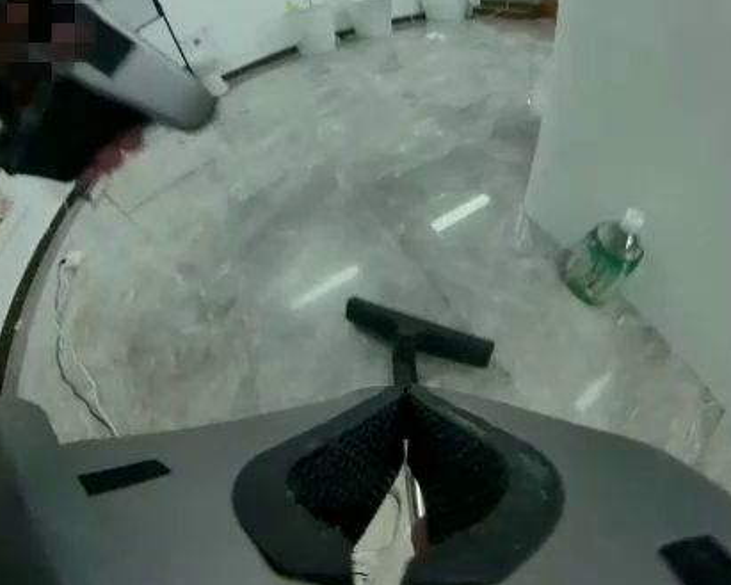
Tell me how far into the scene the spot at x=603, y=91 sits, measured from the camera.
23.1 cm.
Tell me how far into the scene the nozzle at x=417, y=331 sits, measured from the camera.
42.2 cm.
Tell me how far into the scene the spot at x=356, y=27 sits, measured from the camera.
205.3 cm.
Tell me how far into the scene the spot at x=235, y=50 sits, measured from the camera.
212.8 cm.
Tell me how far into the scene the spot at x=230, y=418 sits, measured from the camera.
49.7 cm.
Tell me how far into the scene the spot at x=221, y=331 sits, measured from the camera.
60.4 cm.
